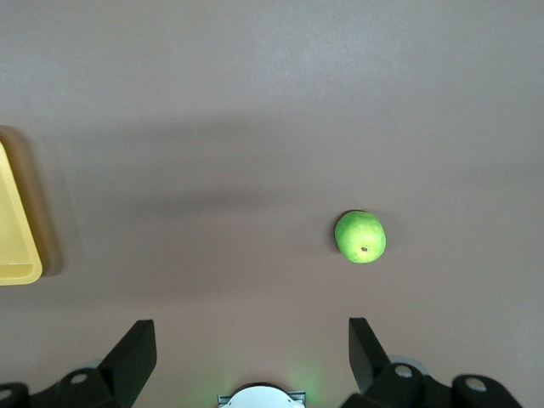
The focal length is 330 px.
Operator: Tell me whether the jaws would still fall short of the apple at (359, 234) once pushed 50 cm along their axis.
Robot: Nope
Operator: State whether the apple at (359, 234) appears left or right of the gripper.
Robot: Right
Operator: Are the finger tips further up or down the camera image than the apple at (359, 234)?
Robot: Down
